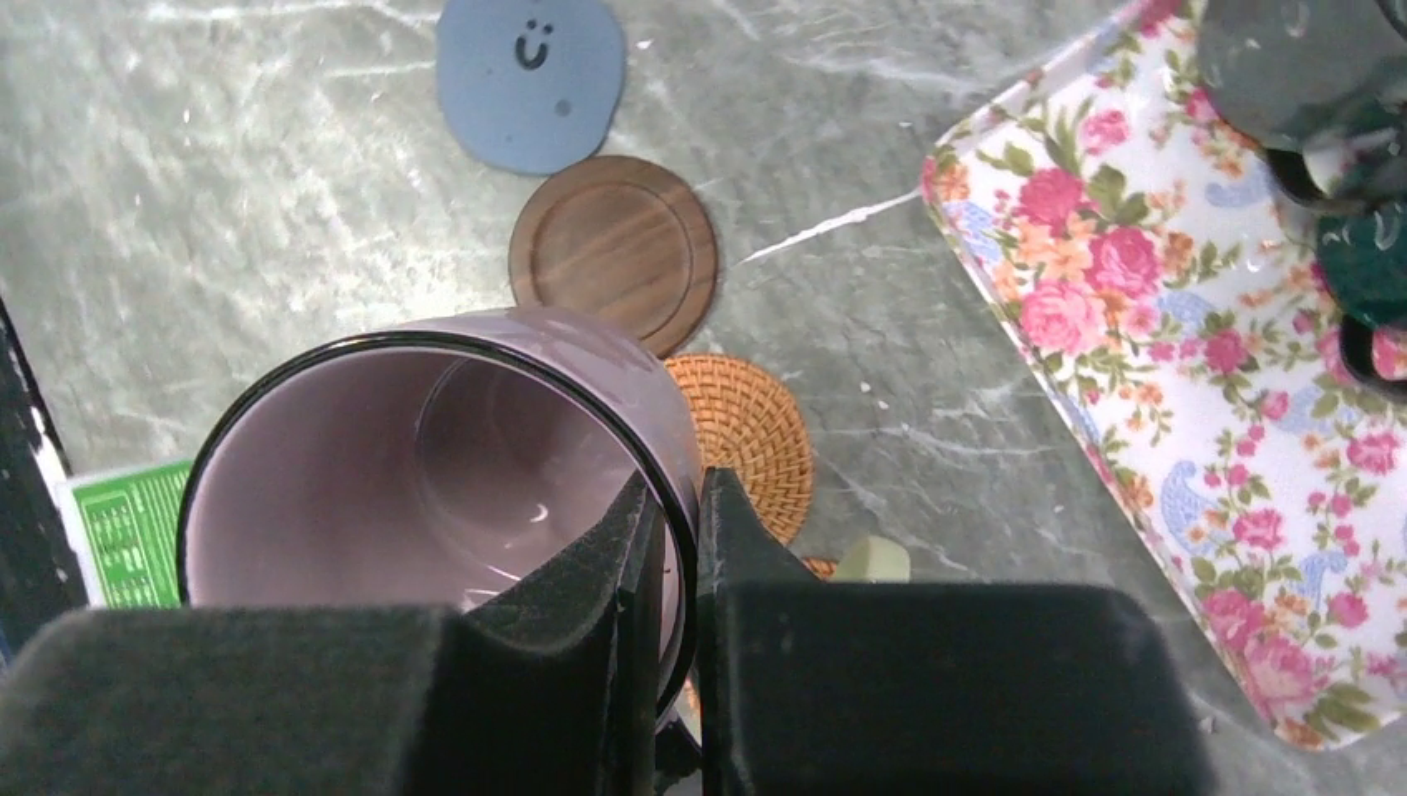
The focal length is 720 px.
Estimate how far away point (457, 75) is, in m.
0.310
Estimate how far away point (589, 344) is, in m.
0.148
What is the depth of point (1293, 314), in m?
0.291
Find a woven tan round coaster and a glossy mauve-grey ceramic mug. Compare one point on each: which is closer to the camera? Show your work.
Woven tan round coaster: pixel (749, 427), depth ≈ 30.9 cm
Glossy mauve-grey ceramic mug: pixel (432, 448), depth ≈ 18.7 cm
Depths: 18.7 < 30.9
Closer to the camera: glossy mauve-grey ceramic mug
